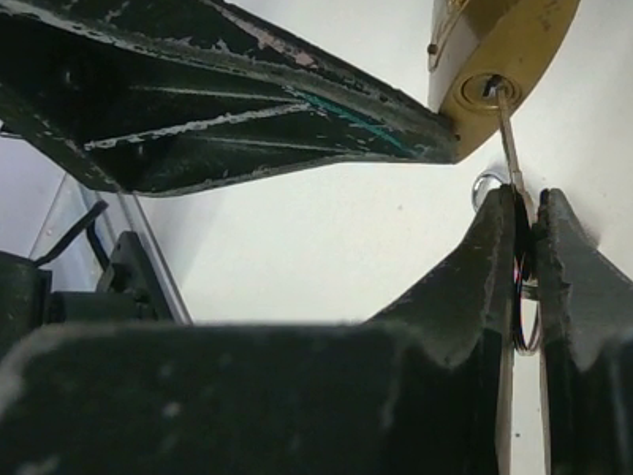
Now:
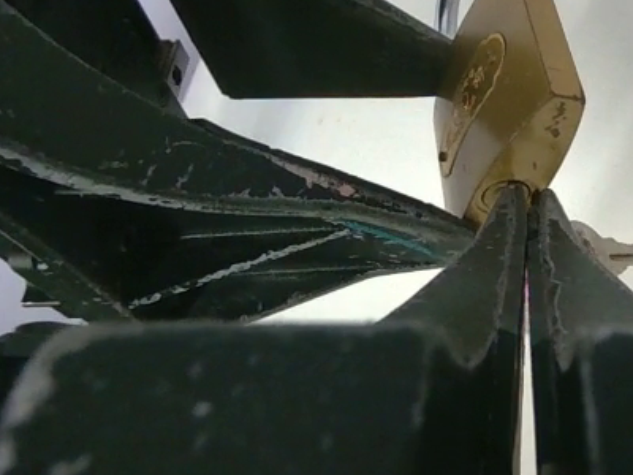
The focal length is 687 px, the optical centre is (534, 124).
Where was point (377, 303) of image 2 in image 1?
[352, 227]
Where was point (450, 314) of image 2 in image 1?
on the gripper
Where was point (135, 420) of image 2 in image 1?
on the gripper
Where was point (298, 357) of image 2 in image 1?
on the gripper
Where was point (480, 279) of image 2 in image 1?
on the gripper
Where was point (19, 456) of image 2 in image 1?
on the gripper
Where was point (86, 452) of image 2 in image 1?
on the gripper
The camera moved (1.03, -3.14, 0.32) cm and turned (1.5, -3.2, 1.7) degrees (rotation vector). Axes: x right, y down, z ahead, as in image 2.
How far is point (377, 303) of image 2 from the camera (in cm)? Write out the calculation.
Same point in image 1: (352, 227)
Lens distortion: small
With the camera's turn undone = (352, 227) rotated by (-1.5, 3.2, -1.7) degrees = (395, 249)
Shift in y = 249 - 303 = -54 px
Pixels from centre = 249 - 124 = 125 px
Depth = (focal length * move down - pixels from centre * move ahead) / shift = (687 * (-3.14) - 125 * 0.32) / (-54) = (-2157.18 - 40) / (-54) = -2197.18 / (-54) = 40.7 cm
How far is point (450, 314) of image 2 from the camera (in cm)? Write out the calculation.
Same point in image 1: it moves with the camera, so can't triangulate
Depth: about 8.1 cm
